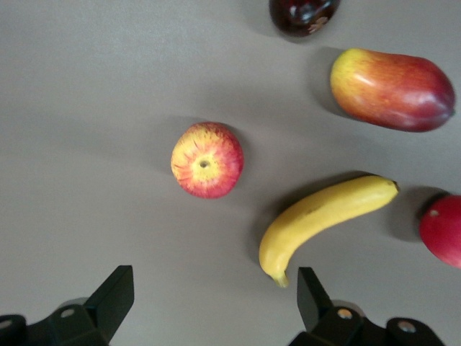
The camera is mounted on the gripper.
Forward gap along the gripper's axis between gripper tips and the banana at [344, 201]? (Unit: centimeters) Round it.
Approx. 14 cm

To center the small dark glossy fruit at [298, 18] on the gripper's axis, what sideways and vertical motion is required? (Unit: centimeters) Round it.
Right 7 cm; up 19 cm

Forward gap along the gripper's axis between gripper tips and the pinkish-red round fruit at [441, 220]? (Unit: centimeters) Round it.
Approx. 14 cm

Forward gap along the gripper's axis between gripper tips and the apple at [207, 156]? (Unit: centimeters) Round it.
Approx. 10 cm

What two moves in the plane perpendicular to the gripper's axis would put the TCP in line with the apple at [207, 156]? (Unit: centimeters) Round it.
Left 1 cm; up 7 cm

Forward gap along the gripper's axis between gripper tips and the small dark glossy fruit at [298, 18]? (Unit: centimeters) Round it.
Approx. 9 cm

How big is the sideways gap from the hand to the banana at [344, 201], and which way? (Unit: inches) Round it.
Right 5 in

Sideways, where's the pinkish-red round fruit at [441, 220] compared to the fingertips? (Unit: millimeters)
Right 235 mm

